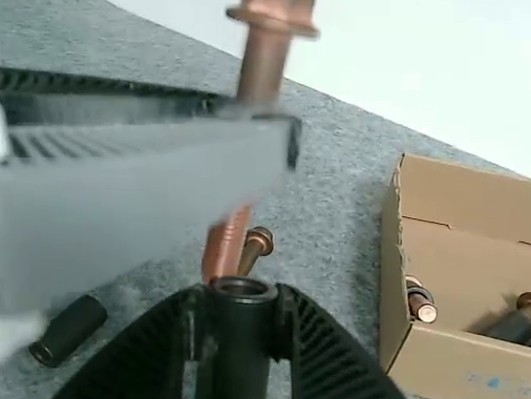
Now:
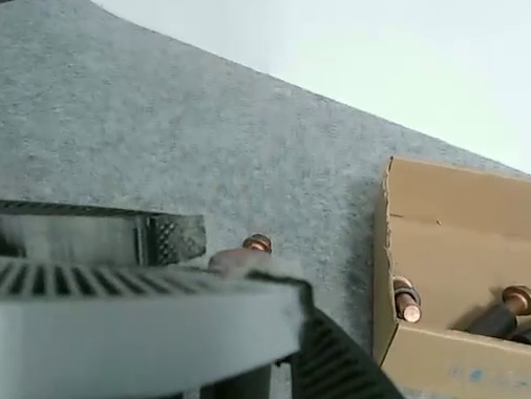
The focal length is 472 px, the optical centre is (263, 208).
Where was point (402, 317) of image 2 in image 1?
[416, 317]
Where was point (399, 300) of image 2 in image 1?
[411, 300]
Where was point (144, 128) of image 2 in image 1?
hidden
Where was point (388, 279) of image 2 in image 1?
[401, 277]
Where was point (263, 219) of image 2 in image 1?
[265, 214]
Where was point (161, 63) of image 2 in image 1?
[163, 55]
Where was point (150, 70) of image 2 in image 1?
[152, 62]
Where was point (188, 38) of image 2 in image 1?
[192, 32]
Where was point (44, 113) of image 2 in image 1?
hidden
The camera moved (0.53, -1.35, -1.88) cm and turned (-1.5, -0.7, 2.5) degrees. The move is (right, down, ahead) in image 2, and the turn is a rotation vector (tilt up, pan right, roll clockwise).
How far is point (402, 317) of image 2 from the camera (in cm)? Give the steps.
Match in image 1: (416, 317)
Lens distortion: small
With the camera's turn undone = (416, 317) rotated by (1.5, 0.7, -2.5) degrees = (426, 298)
Parallax in x = 426 - 402 = 24 px
Pixels from centre = 426 - 263 = 163 px
Depth = (focal length * move right - pixels from centre * move ahead) / parallax = (472 * 0.53 - 163 * (-1.88)) / 24 = (250.16 - (-306.44)) / 24 = 556.6 / 24 = 23.2 cm
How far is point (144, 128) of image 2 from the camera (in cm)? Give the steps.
Match in image 1: hidden, so can't triangulate
Estimated depth: about 43.6 cm
